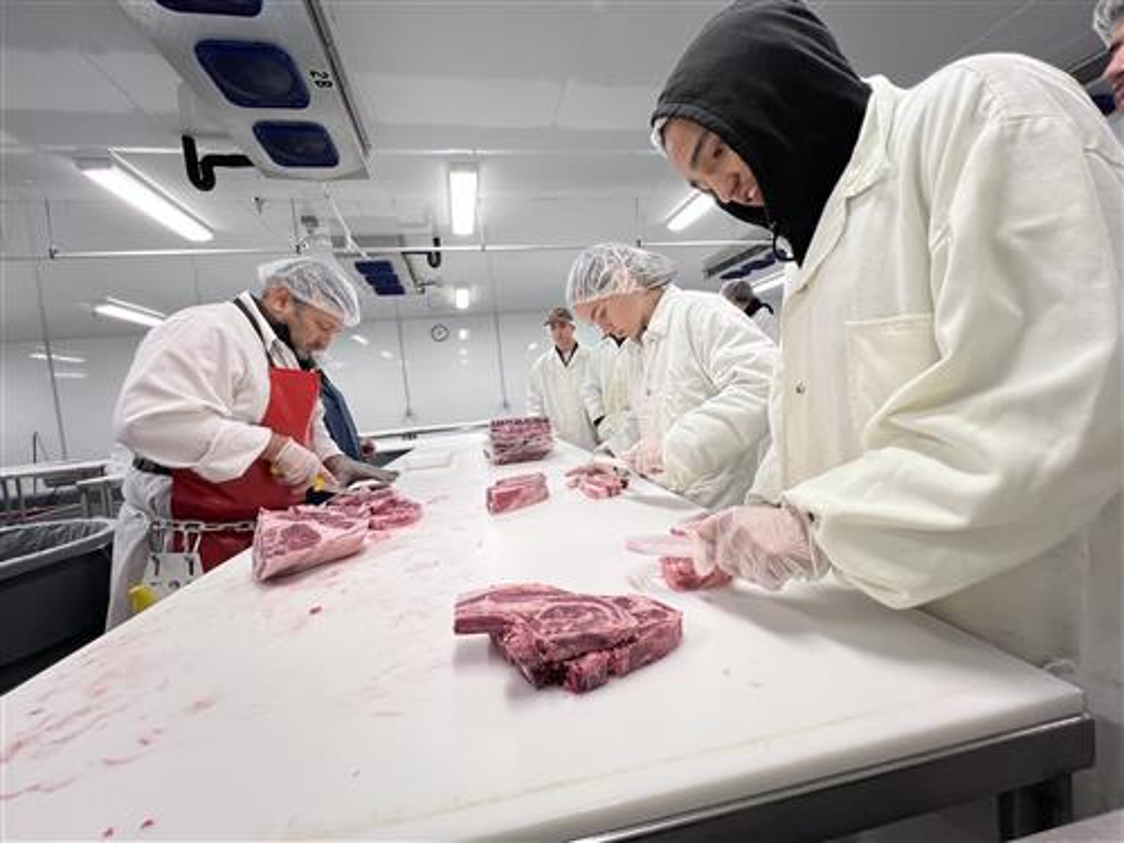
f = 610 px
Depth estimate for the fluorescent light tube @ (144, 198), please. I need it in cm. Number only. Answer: 340.3
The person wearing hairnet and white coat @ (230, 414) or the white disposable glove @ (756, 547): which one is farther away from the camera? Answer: person wearing hairnet and white coat
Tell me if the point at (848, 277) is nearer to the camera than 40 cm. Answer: Nope.
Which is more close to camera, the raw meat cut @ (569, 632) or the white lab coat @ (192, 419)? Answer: raw meat cut
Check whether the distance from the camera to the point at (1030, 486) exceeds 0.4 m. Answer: Yep.
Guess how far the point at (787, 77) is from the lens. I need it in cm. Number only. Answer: 90.9
